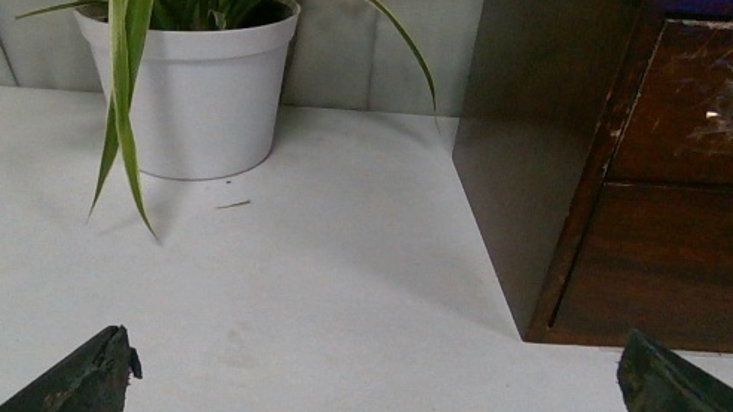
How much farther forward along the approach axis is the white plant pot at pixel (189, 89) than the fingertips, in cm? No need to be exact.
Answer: Around 37cm
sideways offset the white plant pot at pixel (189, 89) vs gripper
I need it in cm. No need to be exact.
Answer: Left by 11cm
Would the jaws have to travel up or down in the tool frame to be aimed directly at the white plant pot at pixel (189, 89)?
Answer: Down
